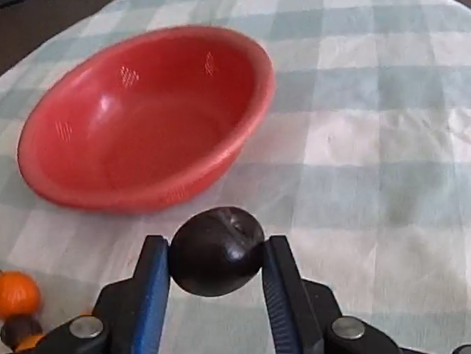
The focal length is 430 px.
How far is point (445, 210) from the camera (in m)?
0.230
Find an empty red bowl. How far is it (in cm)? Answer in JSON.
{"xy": [142, 116], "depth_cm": 37.5}
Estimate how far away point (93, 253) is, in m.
0.286
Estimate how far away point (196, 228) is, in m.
0.117
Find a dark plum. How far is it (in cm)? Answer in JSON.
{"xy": [218, 259], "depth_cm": 11.2}
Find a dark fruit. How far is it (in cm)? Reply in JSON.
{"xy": [19, 330], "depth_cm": 23.0}
